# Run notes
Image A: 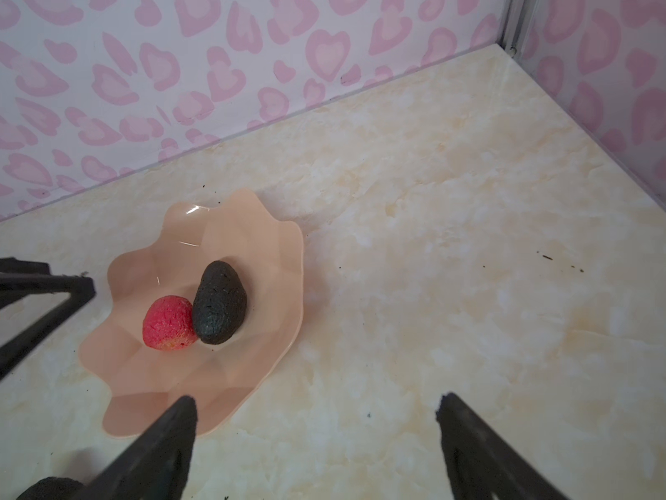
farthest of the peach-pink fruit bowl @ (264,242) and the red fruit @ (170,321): peach-pink fruit bowl
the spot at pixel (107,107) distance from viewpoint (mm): 455
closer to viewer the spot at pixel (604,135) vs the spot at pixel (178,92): spot at pixel (604,135)
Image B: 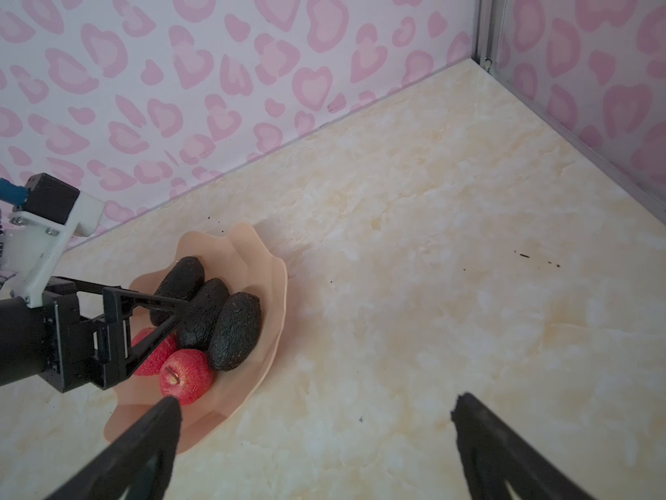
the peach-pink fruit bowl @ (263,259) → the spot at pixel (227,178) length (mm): 267
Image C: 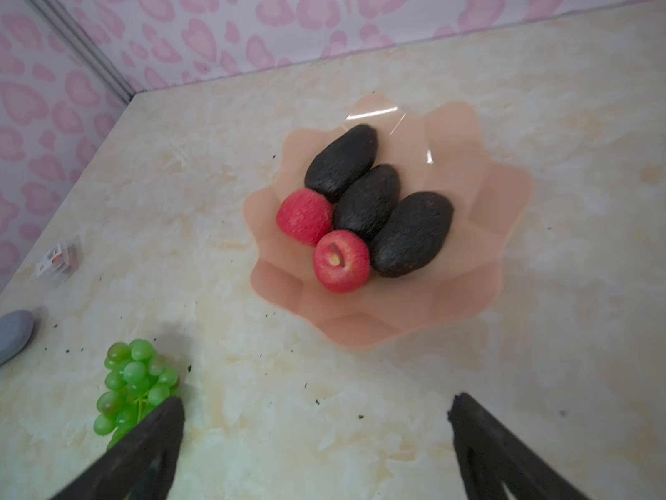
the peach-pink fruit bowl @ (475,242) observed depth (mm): 250
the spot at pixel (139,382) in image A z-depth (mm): 271
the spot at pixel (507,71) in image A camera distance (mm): 431
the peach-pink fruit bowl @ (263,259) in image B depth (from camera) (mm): 351
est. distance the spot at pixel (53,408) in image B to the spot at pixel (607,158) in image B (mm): 833
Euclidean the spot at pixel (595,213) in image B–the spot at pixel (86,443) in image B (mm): 644
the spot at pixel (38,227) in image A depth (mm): 502
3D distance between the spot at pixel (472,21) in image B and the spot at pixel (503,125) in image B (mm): 219
